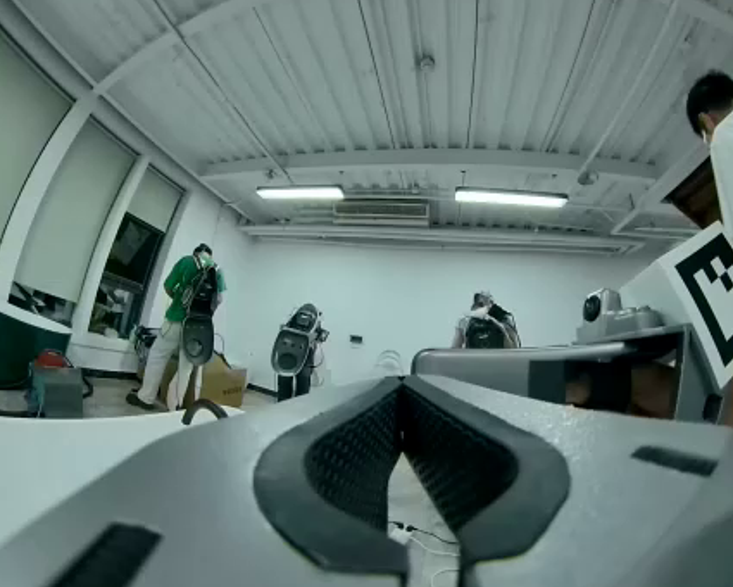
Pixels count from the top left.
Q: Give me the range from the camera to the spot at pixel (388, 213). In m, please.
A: 3.34 meters.
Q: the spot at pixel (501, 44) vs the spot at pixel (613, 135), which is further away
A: The spot at pixel (613, 135).
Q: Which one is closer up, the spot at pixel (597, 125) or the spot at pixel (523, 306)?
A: The spot at pixel (597, 125).
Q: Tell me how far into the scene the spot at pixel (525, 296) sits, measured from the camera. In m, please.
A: 3.46 meters.
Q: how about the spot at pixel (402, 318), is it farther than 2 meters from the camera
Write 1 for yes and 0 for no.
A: 1
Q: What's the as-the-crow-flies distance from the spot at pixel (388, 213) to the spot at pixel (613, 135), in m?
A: 2.73 meters.
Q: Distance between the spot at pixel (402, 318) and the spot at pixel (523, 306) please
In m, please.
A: 1.80 meters.
